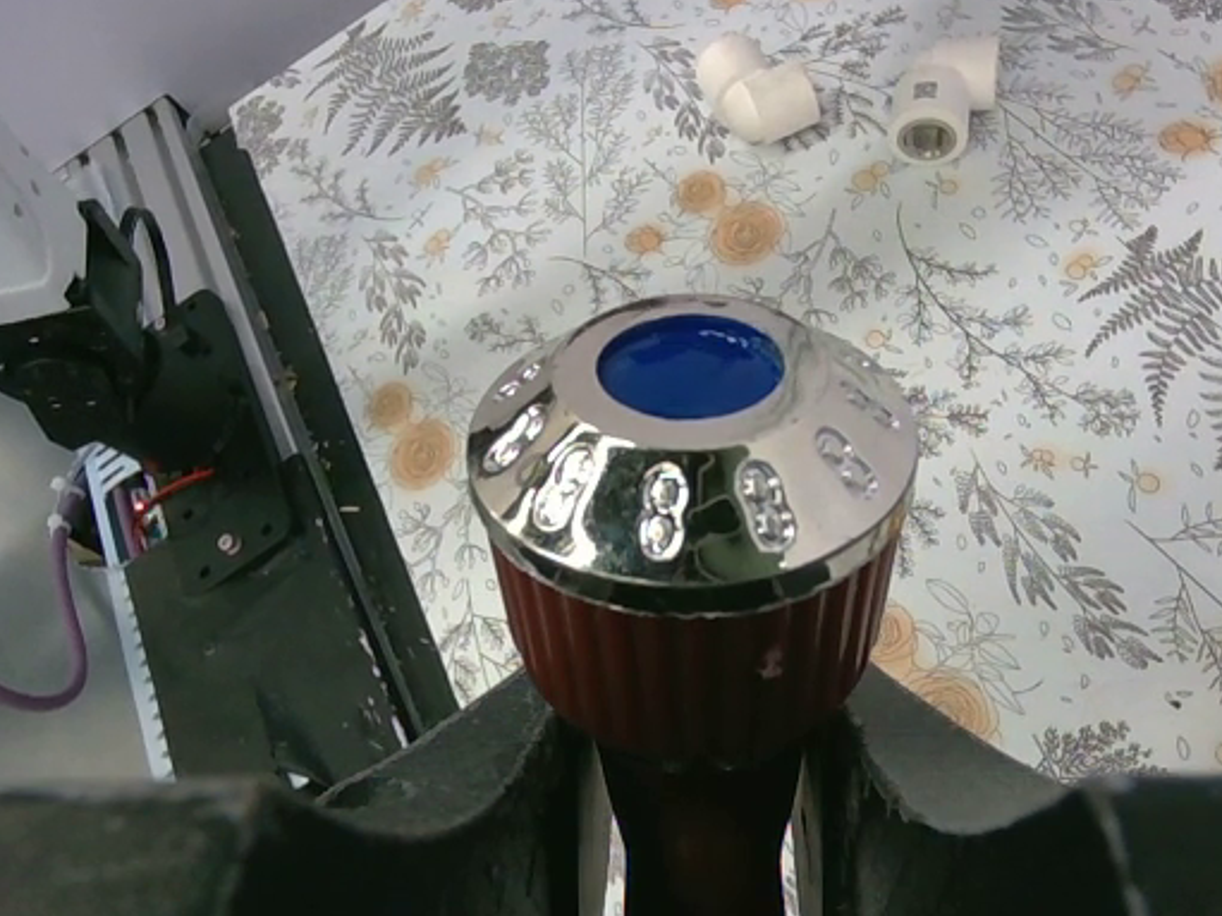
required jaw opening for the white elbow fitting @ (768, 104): 2 inches.
